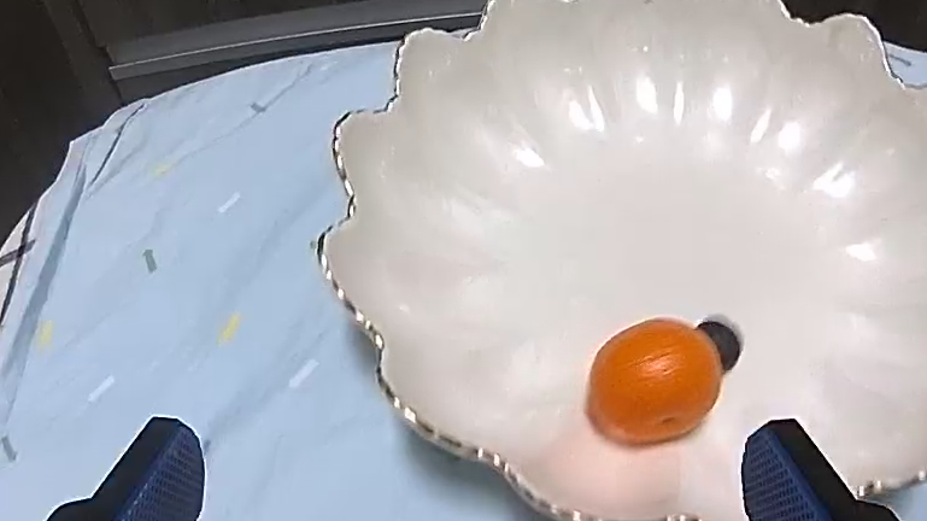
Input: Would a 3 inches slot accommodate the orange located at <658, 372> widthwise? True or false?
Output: true
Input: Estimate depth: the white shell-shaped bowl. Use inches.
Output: approximately 14.3 inches
